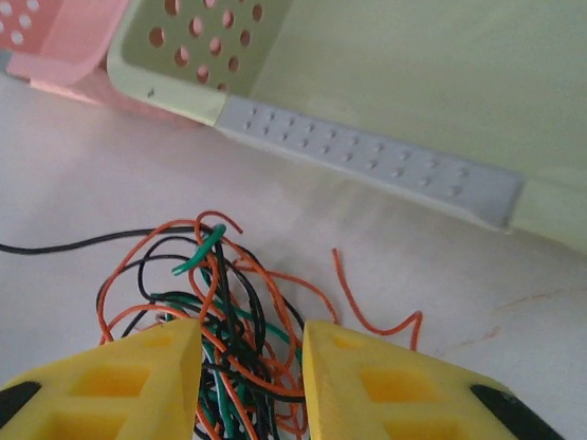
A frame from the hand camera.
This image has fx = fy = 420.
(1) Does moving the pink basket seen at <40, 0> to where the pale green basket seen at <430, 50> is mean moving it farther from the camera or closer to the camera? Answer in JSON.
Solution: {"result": "closer"}
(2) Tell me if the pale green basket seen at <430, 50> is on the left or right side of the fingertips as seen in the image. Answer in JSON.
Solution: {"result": "right"}
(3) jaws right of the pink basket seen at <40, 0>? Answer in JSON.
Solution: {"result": true}
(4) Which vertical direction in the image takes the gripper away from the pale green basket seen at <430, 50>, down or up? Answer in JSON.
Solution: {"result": "down"}
